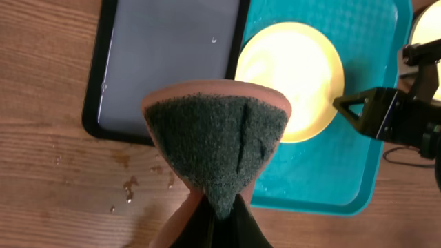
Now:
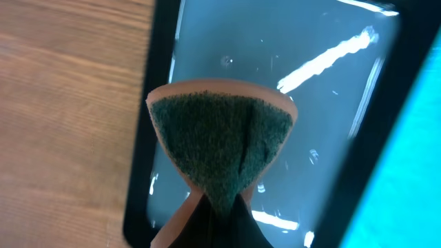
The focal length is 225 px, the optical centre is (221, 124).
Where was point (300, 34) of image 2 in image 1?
out of view
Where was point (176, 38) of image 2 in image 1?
out of view
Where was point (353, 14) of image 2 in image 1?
out of view
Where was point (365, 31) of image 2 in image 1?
out of view
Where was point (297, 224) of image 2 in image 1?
hidden
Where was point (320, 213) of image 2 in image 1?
hidden
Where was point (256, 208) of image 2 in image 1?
hidden
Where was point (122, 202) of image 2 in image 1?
[75, 116]
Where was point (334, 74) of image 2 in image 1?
[215, 17]
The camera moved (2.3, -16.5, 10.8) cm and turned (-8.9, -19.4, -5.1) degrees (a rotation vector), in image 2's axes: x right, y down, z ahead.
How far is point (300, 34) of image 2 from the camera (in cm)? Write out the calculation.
In image 1: out of view, so can't triangulate
Depth by eye ≈ 17.9 cm
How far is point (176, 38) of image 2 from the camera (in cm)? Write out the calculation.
In image 1: out of view, so can't triangulate
Depth by eye ≈ 19.3 cm
